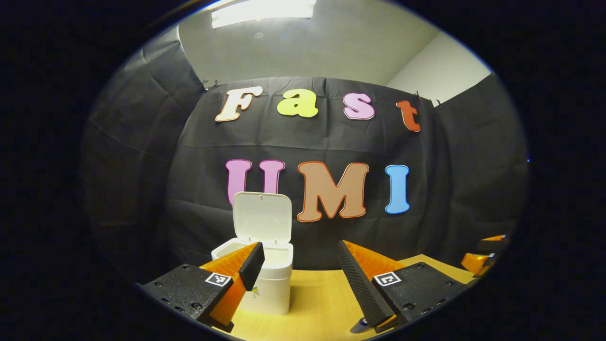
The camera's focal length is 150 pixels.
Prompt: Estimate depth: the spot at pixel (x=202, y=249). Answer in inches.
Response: 23.8 inches

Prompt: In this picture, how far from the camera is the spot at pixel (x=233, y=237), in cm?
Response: 62.8 centimeters

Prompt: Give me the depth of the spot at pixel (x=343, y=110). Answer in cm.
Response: 72.2 centimeters

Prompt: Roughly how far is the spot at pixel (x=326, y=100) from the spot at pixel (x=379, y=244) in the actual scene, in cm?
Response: 92.3 centimeters

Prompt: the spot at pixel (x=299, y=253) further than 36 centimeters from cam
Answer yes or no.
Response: yes

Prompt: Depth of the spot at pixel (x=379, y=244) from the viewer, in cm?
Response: 60.7 centimeters

